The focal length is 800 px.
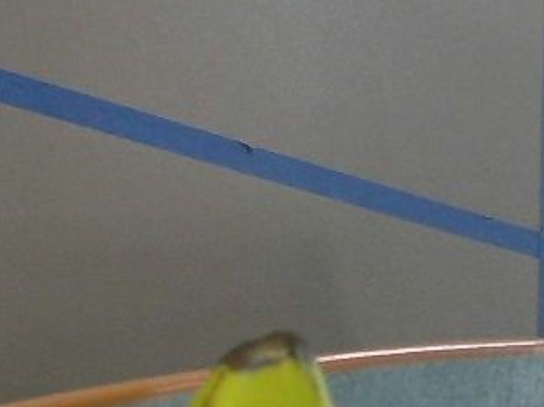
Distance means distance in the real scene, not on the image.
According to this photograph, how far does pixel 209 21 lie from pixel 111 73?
0.04 meters

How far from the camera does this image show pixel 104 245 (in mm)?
230

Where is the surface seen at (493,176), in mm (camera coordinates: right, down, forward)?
(83, -10, 317)

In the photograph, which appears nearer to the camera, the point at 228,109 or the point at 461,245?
the point at 228,109

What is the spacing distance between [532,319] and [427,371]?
0.398 feet

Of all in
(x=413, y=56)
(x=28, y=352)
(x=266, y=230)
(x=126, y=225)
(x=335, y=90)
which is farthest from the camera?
(x=413, y=56)

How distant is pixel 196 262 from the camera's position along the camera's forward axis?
0.803ft

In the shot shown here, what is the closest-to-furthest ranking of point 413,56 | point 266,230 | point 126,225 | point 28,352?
point 28,352 < point 126,225 < point 266,230 < point 413,56

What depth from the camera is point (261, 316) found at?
253 mm

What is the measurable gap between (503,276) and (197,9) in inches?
5.89

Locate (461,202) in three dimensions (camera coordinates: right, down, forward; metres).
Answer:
(0.069, 0.000, 0.306)

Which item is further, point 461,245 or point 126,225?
point 461,245

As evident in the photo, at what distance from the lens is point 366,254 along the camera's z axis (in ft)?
0.92

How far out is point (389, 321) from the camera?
27.9 cm

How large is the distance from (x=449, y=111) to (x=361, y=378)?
0.14 m

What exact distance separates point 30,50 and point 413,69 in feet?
0.47

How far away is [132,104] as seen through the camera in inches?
9.59

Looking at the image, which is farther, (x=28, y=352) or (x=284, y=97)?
(x=284, y=97)

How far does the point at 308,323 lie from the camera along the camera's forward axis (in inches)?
10.30

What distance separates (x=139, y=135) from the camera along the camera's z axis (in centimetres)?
24.2

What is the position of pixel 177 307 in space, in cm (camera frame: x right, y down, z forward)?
(-2.8, 3.1, 23.8)

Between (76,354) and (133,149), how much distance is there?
0.06m

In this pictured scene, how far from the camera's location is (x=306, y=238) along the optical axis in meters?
0.27
